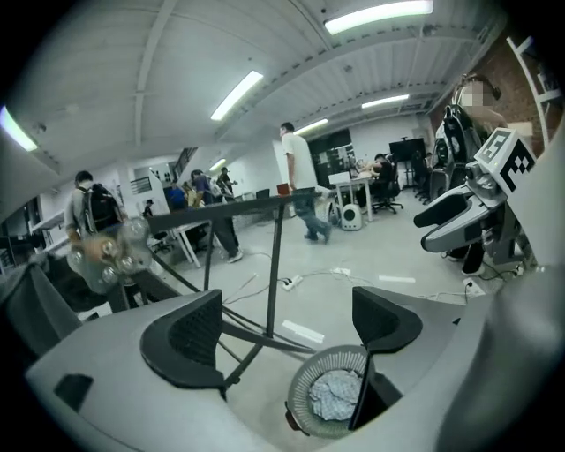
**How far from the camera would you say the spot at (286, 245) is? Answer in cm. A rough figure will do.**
Around 212 cm.

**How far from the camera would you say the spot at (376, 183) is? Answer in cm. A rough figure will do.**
Around 224 cm.

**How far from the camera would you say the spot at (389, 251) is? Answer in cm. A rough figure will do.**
Around 125 cm.

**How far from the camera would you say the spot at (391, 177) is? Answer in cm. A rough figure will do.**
Around 204 cm.

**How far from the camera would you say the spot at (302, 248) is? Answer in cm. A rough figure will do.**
Around 190 cm.

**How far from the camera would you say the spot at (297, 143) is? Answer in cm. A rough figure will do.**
Around 153 cm.

